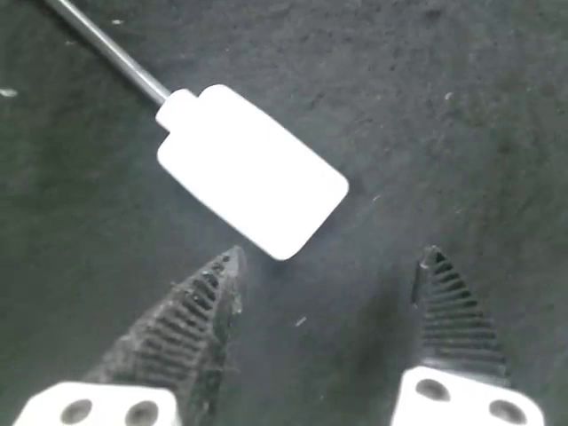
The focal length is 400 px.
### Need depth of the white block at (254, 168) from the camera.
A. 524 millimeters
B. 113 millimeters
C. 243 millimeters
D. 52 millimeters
B

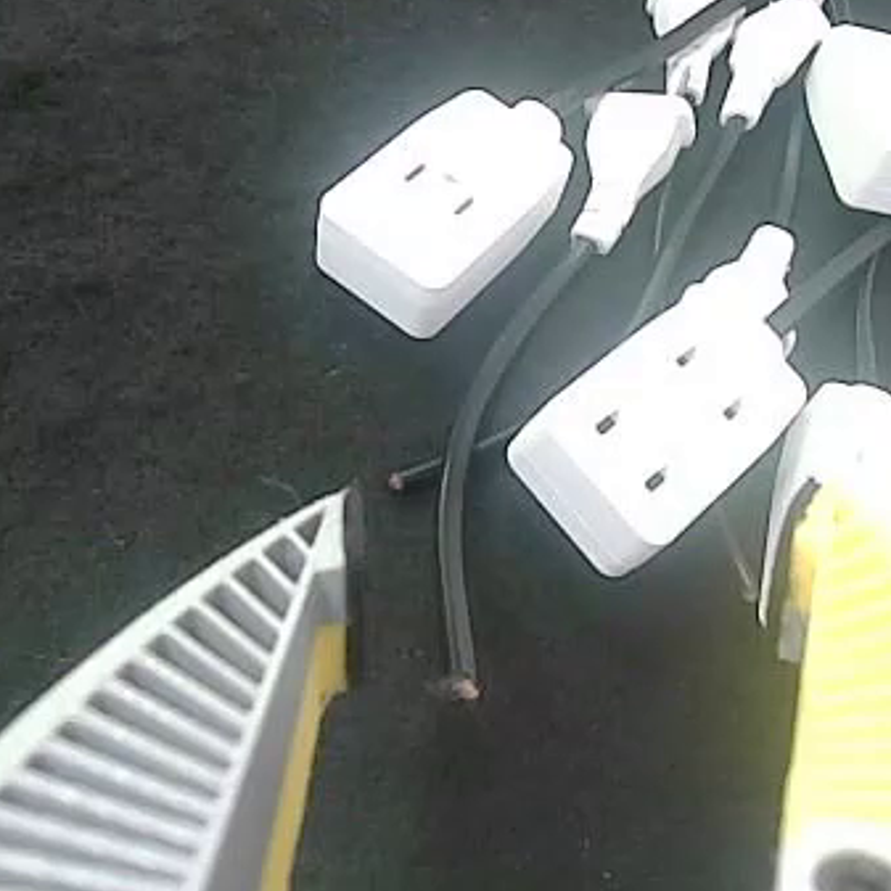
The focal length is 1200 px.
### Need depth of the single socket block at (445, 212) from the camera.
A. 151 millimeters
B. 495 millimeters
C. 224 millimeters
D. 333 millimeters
C

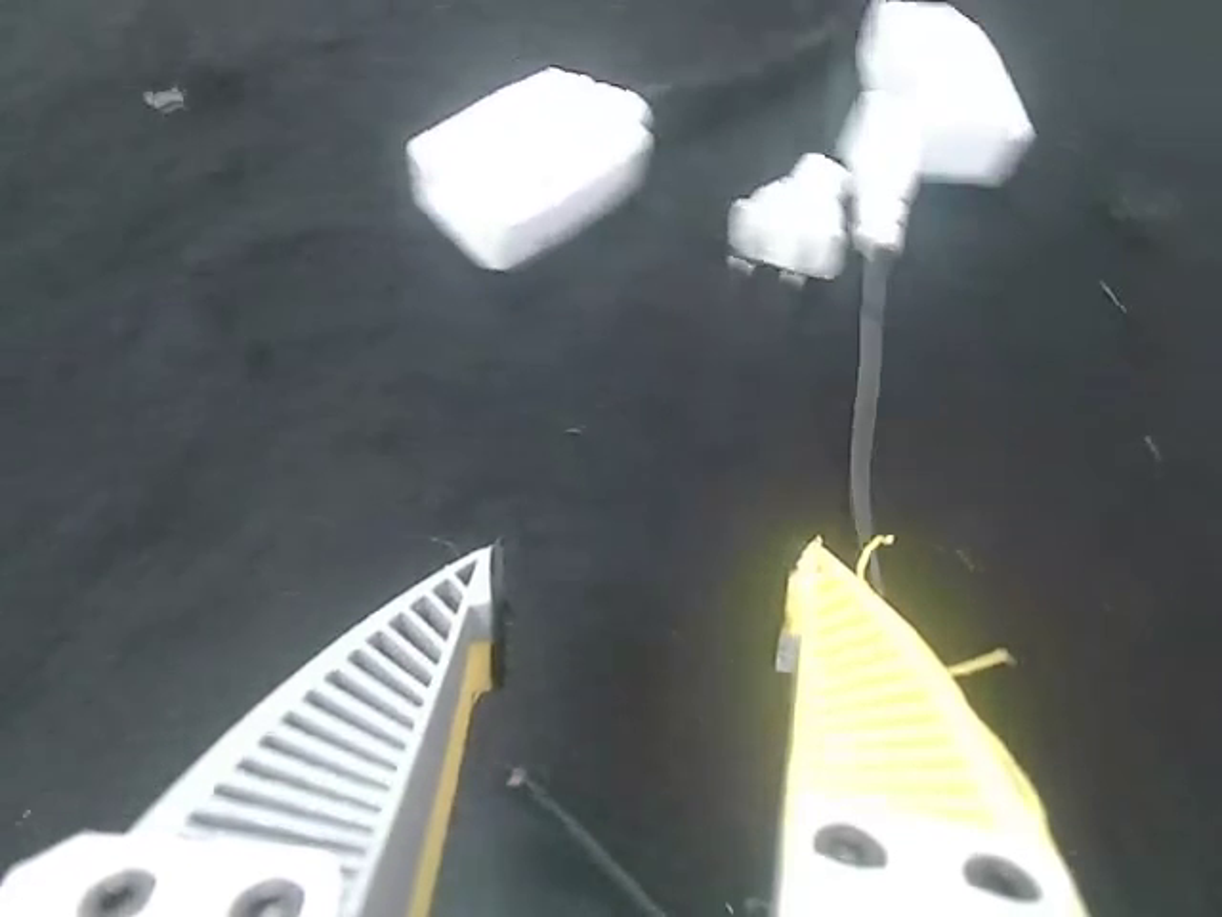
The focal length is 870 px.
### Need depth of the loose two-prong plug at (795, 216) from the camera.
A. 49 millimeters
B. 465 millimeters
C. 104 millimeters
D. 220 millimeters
D

